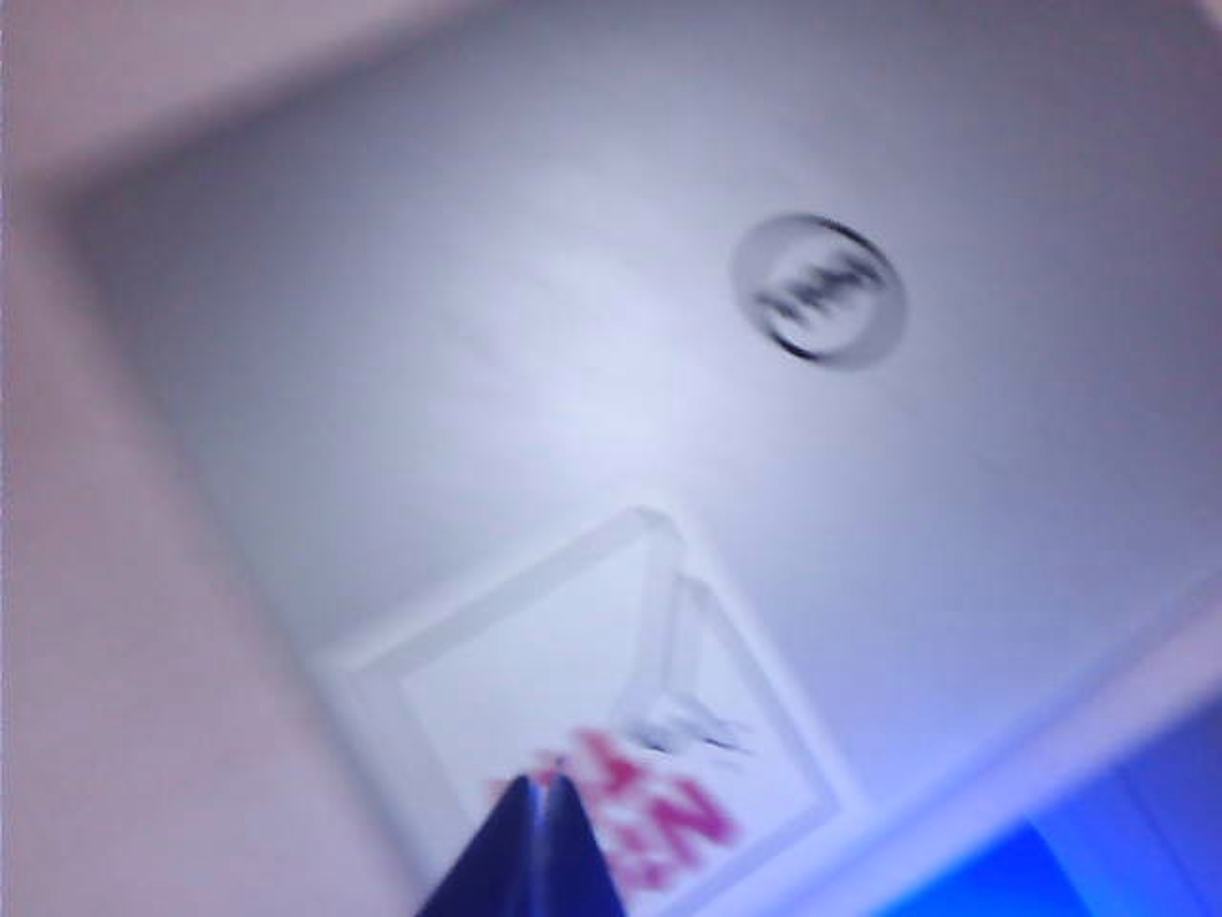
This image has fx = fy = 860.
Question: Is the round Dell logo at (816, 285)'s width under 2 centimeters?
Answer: No

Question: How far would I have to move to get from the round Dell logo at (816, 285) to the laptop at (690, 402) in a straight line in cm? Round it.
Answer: 5 centimeters

